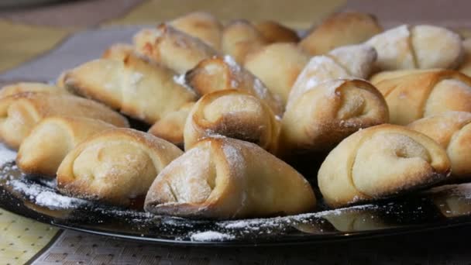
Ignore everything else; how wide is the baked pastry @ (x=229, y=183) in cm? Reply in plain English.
It measures about 3.5 centimetres.
